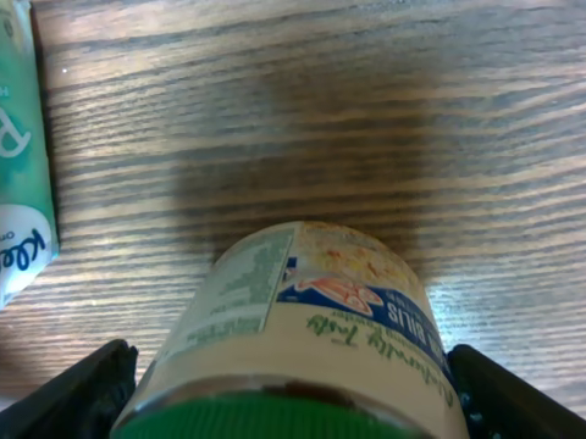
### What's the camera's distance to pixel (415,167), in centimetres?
approximately 10.0 centimetres

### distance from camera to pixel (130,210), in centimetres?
approximately 11.6 centimetres

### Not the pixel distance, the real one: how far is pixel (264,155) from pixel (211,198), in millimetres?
approximately 20 millimetres

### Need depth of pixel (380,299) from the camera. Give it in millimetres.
approximately 79 millimetres

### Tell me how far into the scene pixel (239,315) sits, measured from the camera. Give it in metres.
approximately 0.073 metres

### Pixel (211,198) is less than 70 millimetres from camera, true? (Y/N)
N

